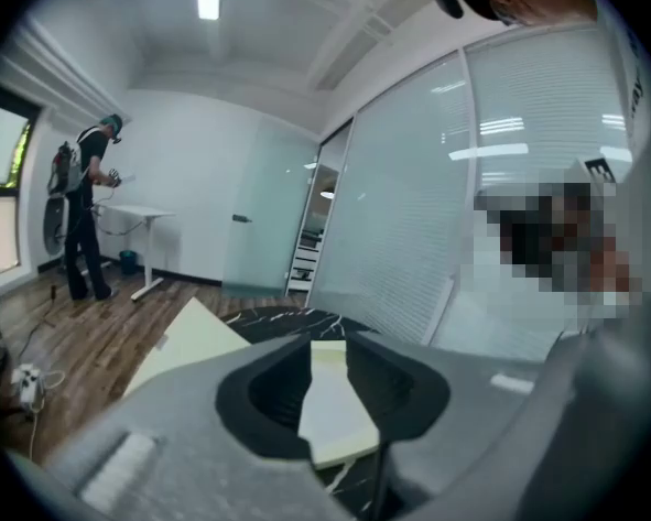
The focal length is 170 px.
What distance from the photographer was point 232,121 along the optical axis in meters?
1.46

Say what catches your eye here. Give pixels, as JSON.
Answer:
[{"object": "folder", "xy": [332, 408]}, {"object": "white desk", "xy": [140, 210]}]

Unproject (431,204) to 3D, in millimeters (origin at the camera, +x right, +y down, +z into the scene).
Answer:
(447, -233, 614)

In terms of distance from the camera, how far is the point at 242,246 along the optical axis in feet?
5.91

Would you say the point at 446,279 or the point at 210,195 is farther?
the point at 210,195

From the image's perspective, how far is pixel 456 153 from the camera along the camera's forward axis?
0.51 meters

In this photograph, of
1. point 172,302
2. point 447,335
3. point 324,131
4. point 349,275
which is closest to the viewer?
point 447,335

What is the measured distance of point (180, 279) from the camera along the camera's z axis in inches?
65.60

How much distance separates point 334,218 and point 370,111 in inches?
37.94

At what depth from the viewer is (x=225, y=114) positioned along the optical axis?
1.39 metres

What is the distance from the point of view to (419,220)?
661mm

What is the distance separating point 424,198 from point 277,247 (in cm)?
172.4

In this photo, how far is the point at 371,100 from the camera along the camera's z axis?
1.04 m

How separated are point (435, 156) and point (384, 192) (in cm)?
32.7

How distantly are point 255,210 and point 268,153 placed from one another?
697mm

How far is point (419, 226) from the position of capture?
2.167 ft

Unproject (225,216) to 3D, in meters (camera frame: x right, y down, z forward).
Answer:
(-1.172, -0.510, 1.724)

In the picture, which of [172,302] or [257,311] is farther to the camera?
[172,302]
